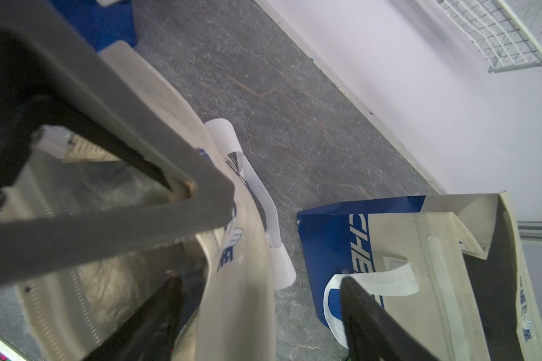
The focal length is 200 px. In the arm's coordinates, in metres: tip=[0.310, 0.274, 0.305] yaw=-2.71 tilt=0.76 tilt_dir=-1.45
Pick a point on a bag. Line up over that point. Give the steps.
Bag: pixel (403, 239)
Spot straight below the gripper: (214, 245)
Offset right in the picture ≈ 0.177 m
Offset up in the picture ≈ 0.018 m
Picture right, in the arm's axes = (cos(yaw), sin(yaw)) = (cos(-2.71), sin(-2.71)) = (-0.908, -0.418)
Picture up, in the arm's axes = (-sin(yaw), cos(yaw)) = (0.418, -0.908)
Move = offset right · picture right + offset up · picture up = 0.177 · (-0.908, -0.418) + 0.018 · (0.418, -0.908) = (-0.153, -0.090) m
New position = tip + move = (0.310, 0.274) + (-0.153, -0.090) = (0.157, 0.184) m
Length of the move = √((-0.153)² + (-0.090)²) = 0.178 m
Lined up before the move (within 0.02 m)? 0.178 ≥ 0.02, so no
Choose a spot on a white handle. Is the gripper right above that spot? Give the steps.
White handle: pixel (393, 283)
Spot straight below the gripper: (214, 245)
Offset right in the picture ≈ 0.175 m
Offset up in the picture ≈ -0.026 m
Picture right, in the arm's axes = (cos(yaw), sin(yaw)) = (cos(-2.71), sin(-2.71)) = (-0.908, -0.418)
Picture up, in the arm's axes = (-sin(yaw), cos(yaw)) = (0.418, -0.908)
Move = offset right · picture right + offset up · picture up = 0.175 · (-0.908, -0.418) + (-0.026) · (0.418, -0.908) = (-0.170, -0.050) m
New position = tip + move = (0.310, 0.274) + (-0.170, -0.050) = (0.140, 0.224) m
Length of the move = √((-0.170)² + (-0.050)²) = 0.177 m
Lined up (within 0.02 m)? 0.177 ≥ 0.02, so no
